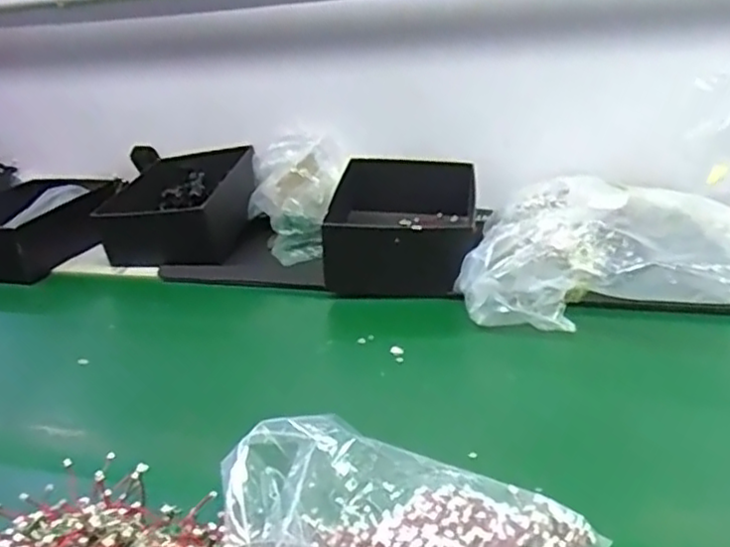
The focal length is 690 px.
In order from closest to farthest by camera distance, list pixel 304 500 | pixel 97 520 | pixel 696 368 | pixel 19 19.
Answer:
pixel 97 520, pixel 304 500, pixel 696 368, pixel 19 19

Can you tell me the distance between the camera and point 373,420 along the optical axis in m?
0.727

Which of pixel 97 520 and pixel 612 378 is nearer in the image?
pixel 97 520

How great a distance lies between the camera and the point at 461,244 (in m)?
0.822

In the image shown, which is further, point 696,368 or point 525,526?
point 696,368

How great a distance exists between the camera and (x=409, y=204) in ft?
3.532

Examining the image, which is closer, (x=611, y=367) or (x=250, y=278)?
(x=611, y=367)

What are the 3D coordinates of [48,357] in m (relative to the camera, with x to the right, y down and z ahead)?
(-0.519, 0.138, 1.112)

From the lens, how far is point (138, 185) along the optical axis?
1.126 meters

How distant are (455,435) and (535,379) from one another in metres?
0.110

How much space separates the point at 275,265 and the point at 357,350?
0.271m

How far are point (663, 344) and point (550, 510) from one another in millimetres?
405

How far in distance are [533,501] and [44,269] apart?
882 mm

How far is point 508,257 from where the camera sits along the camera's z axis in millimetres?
771

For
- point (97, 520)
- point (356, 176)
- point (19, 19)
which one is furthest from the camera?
point (19, 19)

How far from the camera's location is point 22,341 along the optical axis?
1078 mm

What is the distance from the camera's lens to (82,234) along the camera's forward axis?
1080 millimetres

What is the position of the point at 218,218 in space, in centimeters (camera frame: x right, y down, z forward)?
(-22.0, -8.2, 102.4)

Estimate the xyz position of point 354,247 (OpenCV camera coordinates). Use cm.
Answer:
(-1.3, -3.1, 82.4)

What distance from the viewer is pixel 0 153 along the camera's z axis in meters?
1.499

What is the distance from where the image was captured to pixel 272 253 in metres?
1.014

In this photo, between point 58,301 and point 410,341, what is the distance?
57.5 centimetres

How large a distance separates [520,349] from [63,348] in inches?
29.05
